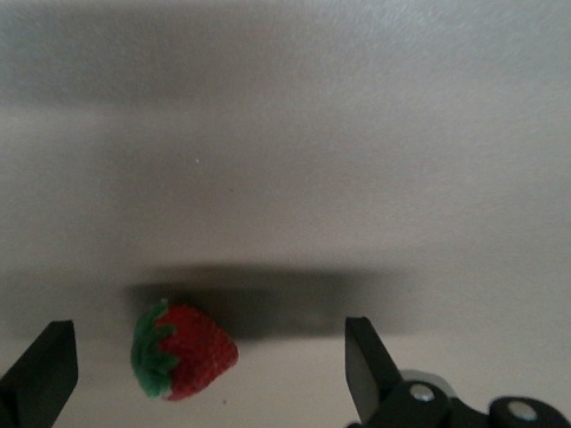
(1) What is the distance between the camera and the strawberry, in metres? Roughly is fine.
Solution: Approx. 0.15 m
